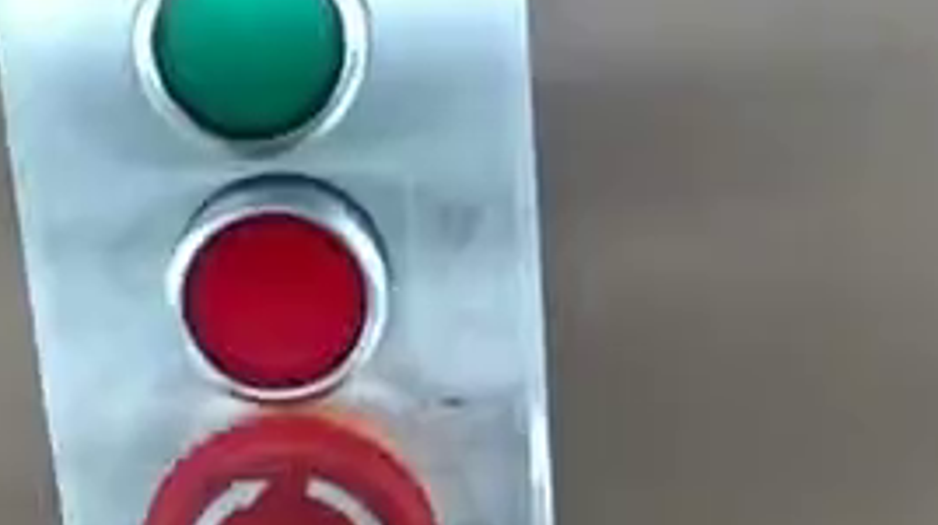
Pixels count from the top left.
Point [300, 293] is 3.1 inches above the work surface.
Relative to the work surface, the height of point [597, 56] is 0.0 inches.
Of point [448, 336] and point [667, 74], point [667, 74] is lower.
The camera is 9.7 inches above the work surface.
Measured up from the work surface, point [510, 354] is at 2.7 inches.
